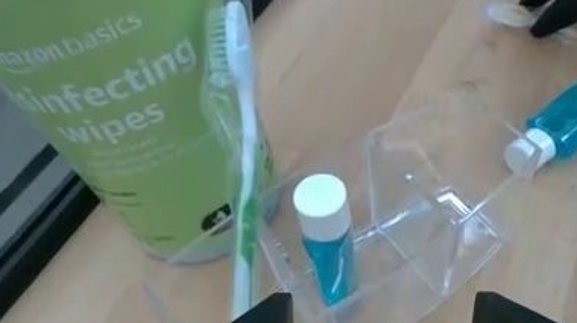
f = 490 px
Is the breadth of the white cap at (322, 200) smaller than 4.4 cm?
yes
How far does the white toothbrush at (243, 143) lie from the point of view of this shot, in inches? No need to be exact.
8
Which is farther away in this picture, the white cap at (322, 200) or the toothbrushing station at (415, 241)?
toothbrushing station
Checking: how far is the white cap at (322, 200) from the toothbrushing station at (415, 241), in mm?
110
